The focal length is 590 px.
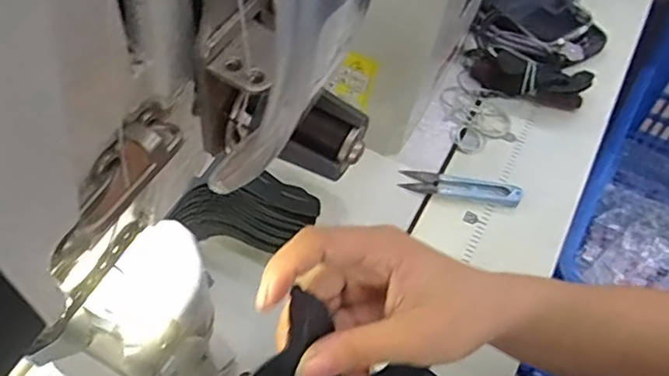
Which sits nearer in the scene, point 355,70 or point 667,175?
point 355,70

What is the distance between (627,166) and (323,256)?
980 mm

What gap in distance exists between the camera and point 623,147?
1.090 m

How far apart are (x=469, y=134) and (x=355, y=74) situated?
0.144 meters

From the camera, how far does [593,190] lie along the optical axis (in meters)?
1.041

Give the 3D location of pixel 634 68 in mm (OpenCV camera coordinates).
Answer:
(508, -202, 999)

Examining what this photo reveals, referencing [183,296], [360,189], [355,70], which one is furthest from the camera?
[360,189]

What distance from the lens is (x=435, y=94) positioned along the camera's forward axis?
0.552 m

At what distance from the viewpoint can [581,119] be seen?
560mm

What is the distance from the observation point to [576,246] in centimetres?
96.3

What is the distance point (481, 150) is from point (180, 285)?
35.2 centimetres

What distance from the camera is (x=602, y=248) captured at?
97.2 cm

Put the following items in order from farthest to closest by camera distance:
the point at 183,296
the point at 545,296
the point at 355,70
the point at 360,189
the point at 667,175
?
1. the point at 667,175
2. the point at 360,189
3. the point at 355,70
4. the point at 545,296
5. the point at 183,296

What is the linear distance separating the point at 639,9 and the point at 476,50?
250 mm

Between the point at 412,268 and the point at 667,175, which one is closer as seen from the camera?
the point at 412,268

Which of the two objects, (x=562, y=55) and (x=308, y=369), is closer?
(x=308, y=369)

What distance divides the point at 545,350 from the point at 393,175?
22.0 centimetres

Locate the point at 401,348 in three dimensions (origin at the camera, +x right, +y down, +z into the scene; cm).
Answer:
(3.0, 7.1, 26.2)

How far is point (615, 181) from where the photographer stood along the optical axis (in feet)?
3.475

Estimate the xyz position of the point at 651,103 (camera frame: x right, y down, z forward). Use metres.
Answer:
(0.574, -0.153, 1.067)

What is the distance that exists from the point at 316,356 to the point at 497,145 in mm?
338

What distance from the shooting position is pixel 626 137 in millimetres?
1121

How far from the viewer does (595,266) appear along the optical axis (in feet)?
3.138
